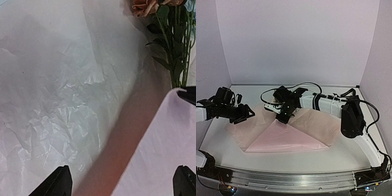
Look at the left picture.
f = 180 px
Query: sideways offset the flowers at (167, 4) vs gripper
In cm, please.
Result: 6.3 cm to the right to line up with the flowers at (167, 4).
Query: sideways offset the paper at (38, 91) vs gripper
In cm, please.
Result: 9.7 cm to the left to line up with the paper at (38, 91).
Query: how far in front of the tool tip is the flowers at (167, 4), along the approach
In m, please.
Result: 0.220 m in the pointing direction.
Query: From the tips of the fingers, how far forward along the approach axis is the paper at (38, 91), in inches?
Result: 4.1 in.
